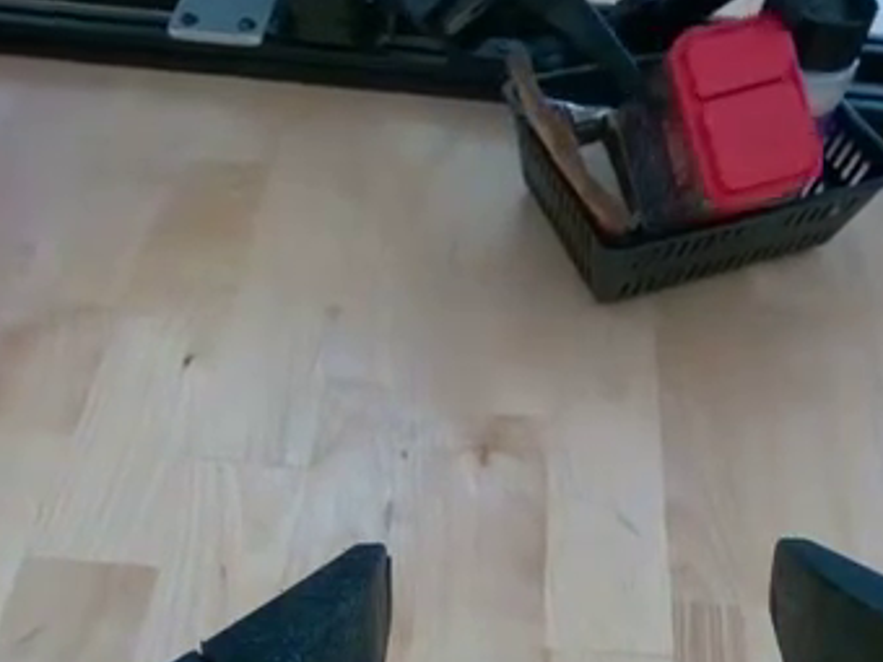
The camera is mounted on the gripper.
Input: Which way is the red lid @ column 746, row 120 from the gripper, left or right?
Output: right
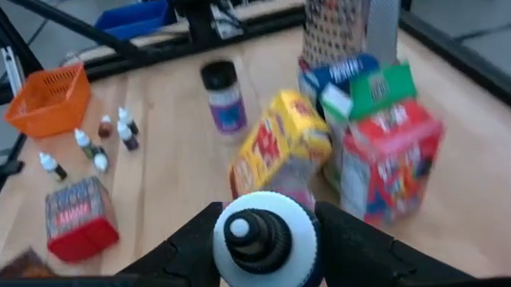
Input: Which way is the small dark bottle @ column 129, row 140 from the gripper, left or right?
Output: left
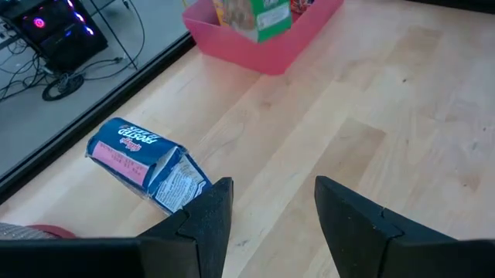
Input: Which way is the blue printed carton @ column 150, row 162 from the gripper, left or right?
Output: left
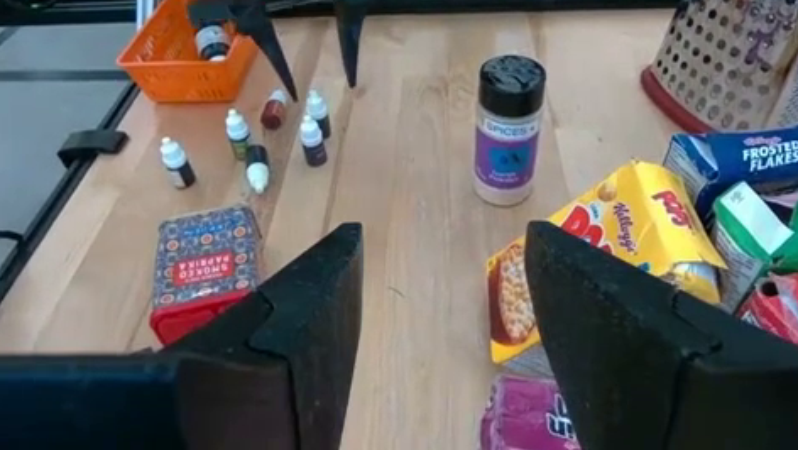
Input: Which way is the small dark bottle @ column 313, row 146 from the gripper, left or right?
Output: left
